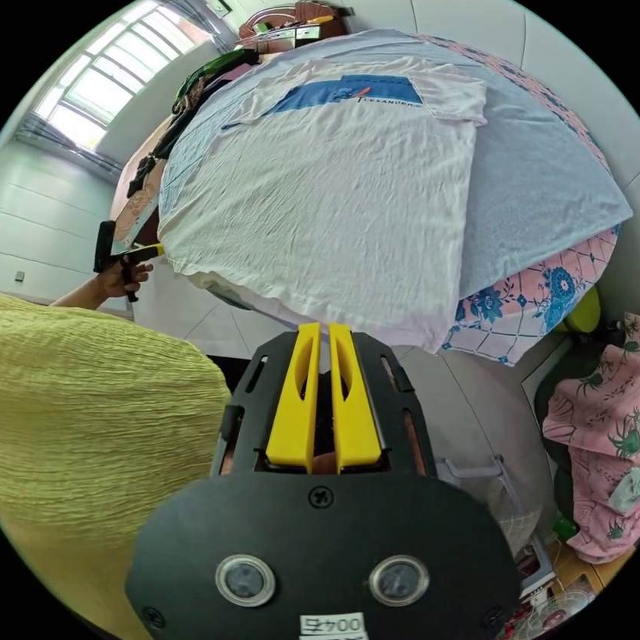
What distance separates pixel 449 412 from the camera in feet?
3.333

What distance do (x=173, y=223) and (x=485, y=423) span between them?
1649 mm

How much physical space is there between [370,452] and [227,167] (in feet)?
1.896

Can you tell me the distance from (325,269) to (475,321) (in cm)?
21.1

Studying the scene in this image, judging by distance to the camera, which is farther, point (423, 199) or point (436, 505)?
point (423, 199)

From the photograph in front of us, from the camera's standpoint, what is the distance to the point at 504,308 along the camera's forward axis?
217 mm

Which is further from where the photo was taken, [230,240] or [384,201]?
[230,240]

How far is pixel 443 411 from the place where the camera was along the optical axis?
1.030 metres

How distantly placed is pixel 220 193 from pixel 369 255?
35.8cm

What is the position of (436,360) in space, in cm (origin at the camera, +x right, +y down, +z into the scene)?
(66.1, 22.1, 108.3)

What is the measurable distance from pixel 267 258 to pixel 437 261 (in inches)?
9.73

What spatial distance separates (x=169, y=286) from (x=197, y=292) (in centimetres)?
46.8

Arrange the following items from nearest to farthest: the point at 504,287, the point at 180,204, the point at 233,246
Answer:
the point at 504,287 < the point at 233,246 < the point at 180,204

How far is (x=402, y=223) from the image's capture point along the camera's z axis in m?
0.266

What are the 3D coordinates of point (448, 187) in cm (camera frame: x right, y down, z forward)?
(18.7, -20.1, 24.9)

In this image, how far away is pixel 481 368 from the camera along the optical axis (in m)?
0.989

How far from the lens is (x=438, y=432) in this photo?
1.016m

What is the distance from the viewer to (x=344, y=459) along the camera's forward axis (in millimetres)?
56

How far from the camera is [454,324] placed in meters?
0.238

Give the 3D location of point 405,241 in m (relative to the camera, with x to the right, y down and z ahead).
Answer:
(0.113, -0.107, 0.262)

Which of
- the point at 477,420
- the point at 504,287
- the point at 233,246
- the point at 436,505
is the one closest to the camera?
the point at 436,505

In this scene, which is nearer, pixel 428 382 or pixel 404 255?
pixel 404 255

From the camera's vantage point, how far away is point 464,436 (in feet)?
3.143
